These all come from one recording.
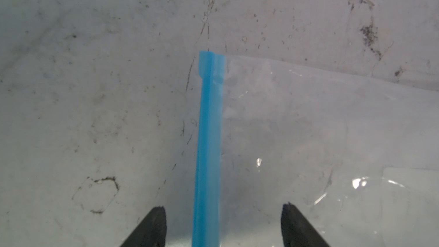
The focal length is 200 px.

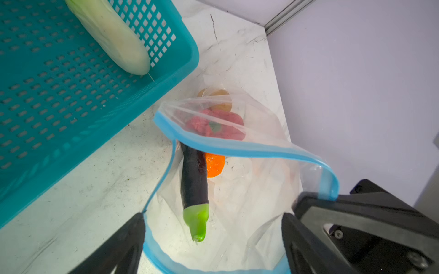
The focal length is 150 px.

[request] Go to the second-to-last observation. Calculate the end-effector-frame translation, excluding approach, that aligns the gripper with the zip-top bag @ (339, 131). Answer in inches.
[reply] The offset is 3.3 inches right and 0.3 inches up.
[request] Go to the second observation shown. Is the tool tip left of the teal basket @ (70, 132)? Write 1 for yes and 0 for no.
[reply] 0
